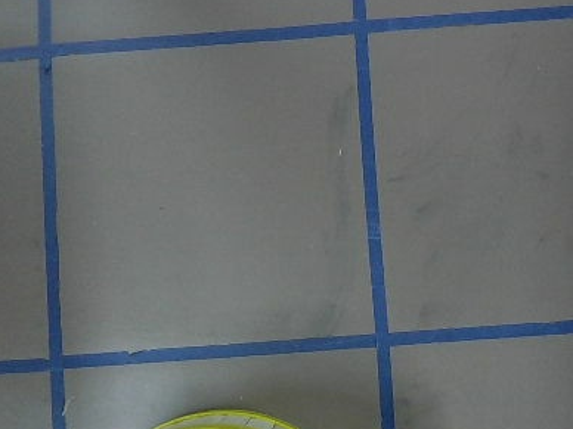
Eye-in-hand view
Question: Measure how far the spot at (449, 34) and the spot at (238, 53) are from each other.
(a) 0.092 m
(b) 0.030 m
(c) 0.162 m
(d) 0.052 m
Answer: (c) 0.162 m

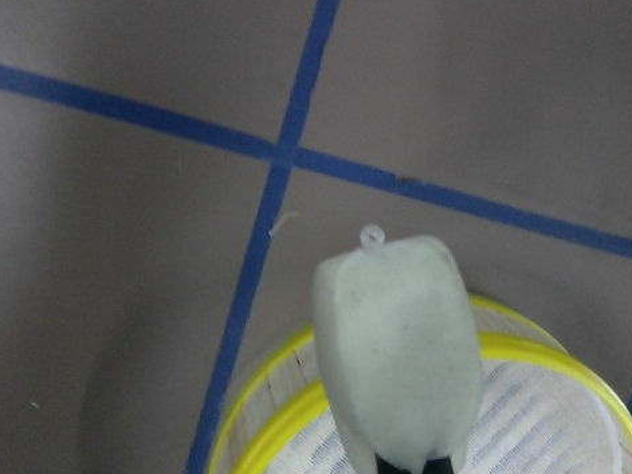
Question: Measure how far the spot at (191, 31) and the spot at (226, 222) are from each other.
(a) 0.045 m
(b) 0.085 m
Answer: (b) 0.085 m

